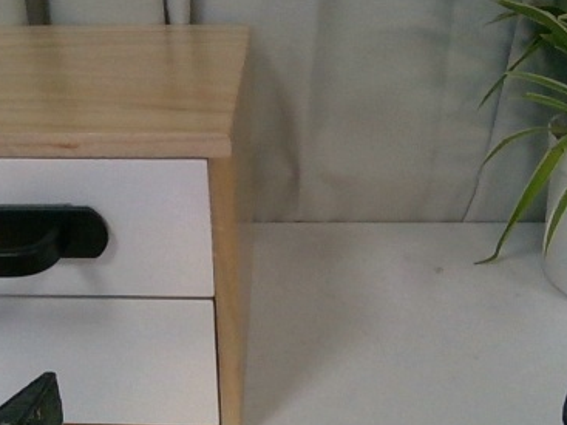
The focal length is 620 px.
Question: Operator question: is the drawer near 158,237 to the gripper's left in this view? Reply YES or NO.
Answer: YES

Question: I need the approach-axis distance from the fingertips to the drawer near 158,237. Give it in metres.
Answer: 0.197

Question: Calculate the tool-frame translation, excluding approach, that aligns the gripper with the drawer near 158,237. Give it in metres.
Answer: 0.055 left, 0.080 down

